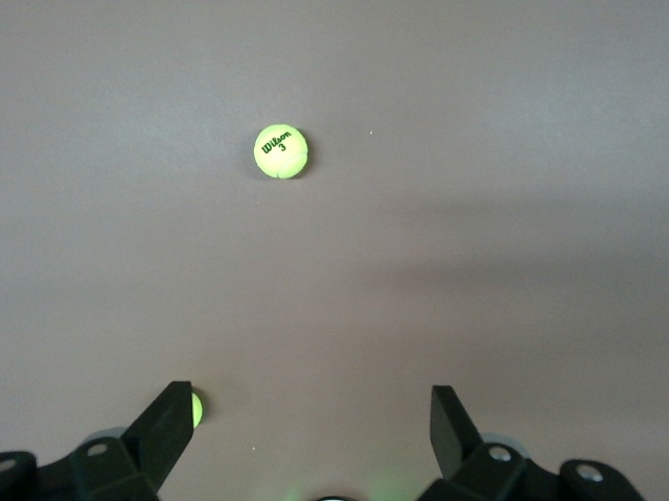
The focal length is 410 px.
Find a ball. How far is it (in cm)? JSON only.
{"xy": [281, 151], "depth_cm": 49.6}
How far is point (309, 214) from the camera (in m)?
0.58
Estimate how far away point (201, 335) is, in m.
0.62
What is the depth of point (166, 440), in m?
0.13
